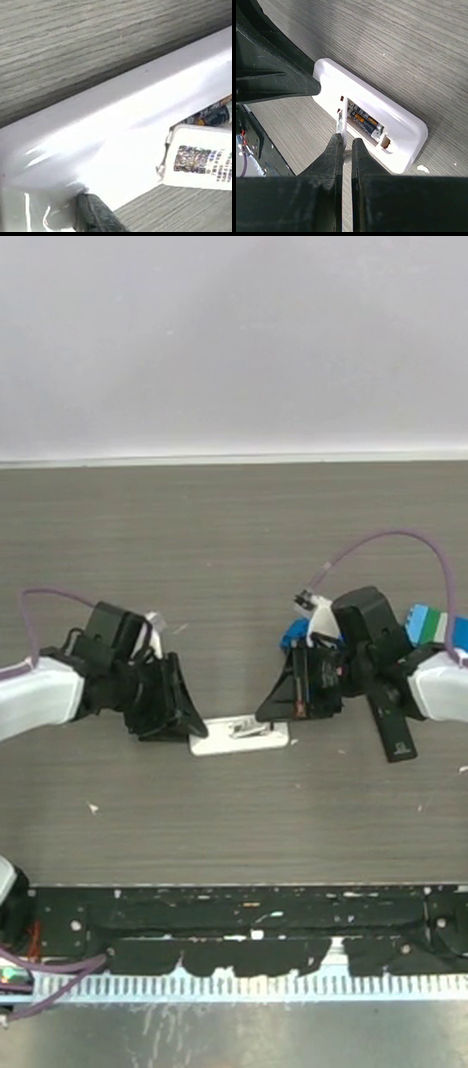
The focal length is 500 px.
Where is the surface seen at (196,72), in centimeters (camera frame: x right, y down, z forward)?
(2.5, -1.4, 17.1)

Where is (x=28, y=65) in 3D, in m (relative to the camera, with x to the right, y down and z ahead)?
(-0.024, -0.014, 0.137)

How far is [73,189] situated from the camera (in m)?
0.147

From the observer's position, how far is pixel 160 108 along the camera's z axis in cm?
16.1

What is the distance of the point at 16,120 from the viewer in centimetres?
14.4

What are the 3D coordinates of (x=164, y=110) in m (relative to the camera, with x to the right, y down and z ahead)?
(0.015, -0.002, 0.162)

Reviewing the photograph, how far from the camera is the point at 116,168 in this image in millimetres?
156

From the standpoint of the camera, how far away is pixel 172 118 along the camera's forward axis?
165mm

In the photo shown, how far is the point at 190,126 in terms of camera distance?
16.4cm

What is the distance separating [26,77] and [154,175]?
0.058m

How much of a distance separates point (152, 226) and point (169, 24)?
110mm

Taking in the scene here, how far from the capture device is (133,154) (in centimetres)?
15.8

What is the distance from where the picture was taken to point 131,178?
0.534 feet

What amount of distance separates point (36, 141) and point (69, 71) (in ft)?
0.084

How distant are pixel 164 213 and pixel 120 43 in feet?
0.375

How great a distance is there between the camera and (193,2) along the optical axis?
17.7 centimetres
